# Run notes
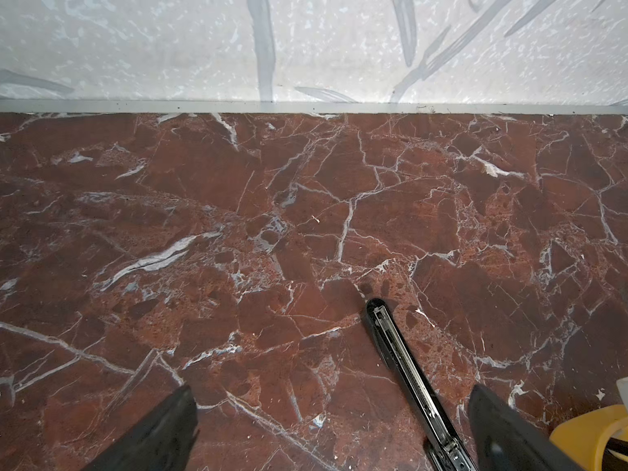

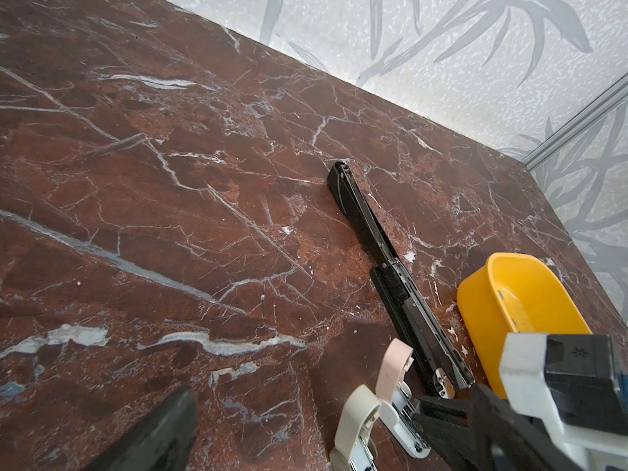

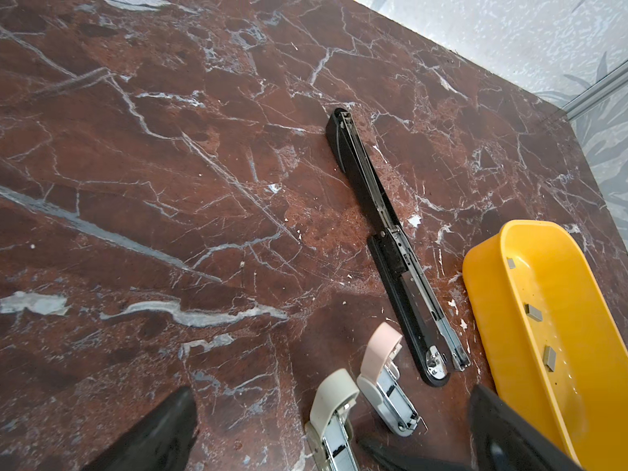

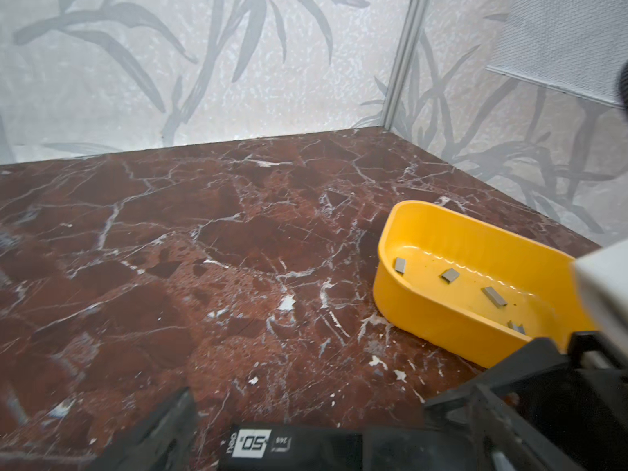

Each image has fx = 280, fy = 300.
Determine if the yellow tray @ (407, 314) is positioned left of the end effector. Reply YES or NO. NO.
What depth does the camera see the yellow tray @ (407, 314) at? Approximately 25.6 centimetres.
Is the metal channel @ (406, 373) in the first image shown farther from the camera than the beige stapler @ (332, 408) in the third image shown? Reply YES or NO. YES.
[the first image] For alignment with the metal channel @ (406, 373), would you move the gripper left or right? Right.
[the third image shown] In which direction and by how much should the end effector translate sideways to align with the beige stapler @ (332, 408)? Right: 0.2 centimetres.
